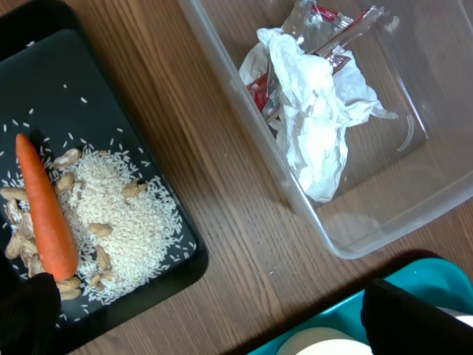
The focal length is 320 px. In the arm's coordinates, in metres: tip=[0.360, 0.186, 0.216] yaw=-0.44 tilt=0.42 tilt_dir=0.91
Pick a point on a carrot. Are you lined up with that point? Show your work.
Carrot: at (56, 245)
Going straight down, the gripper lands at: (189, 202)
Gap right in the image ≈ -0.116 m
Gap up in the image ≈ -0.035 m
Image right, in the arm's axes = (cos(yaw), sin(yaw)) = (cos(-0.44), sin(-0.44)) = (0.905, -0.426)
Image up, in the arm's axes = (-sin(yaw), cos(yaw)) = (0.426, 0.905)
Move = gap right * image right + gap up * image up = -0.116 * (0.905, -0.426) + (-0.035) * (0.426, 0.905) = (-0.120, 0.018) m
Goal = tip + move = (0.360, 0.186) + (-0.120, 0.018) = (0.240, 0.204) m
Distance to move = sqrt((-0.120)^2 + 0.018^2) = 0.121 m
Lined up (within 0.02 m)? 0.121 >= 0.02, so no
